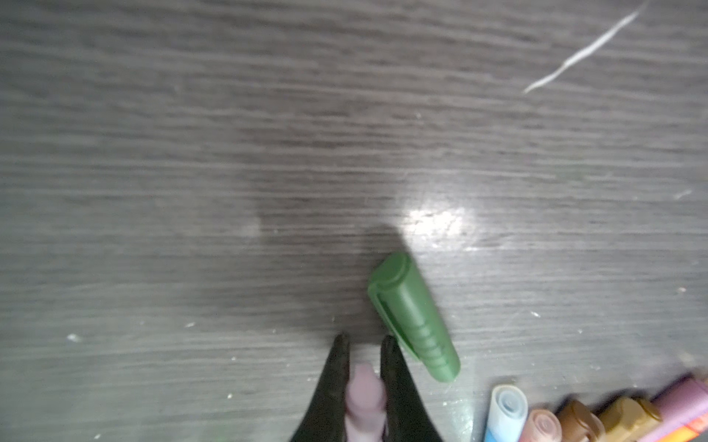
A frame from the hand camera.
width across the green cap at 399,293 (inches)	0.7
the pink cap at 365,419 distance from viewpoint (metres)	0.071
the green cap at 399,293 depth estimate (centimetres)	7.0
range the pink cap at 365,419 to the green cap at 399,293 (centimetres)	3.5
